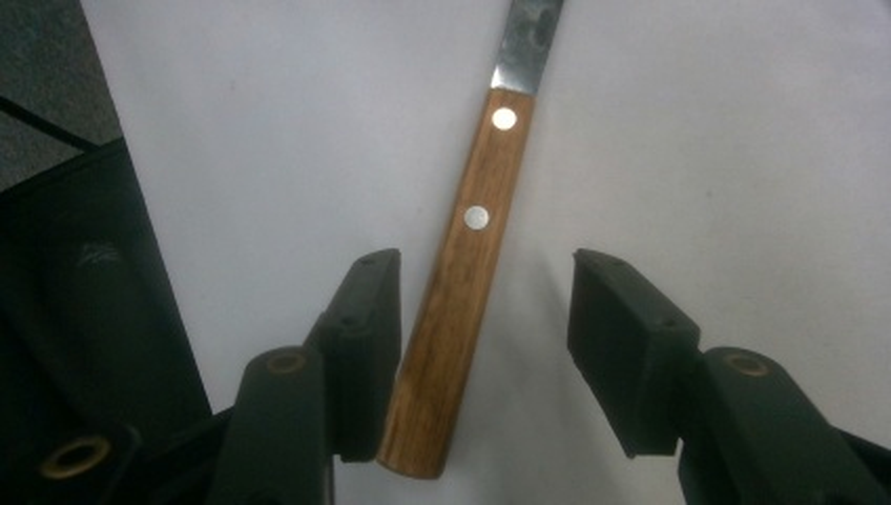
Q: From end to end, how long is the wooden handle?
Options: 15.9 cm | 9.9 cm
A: 9.9 cm
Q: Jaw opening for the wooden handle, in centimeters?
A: 1.4 cm
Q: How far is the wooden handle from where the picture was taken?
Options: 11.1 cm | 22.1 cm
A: 11.1 cm
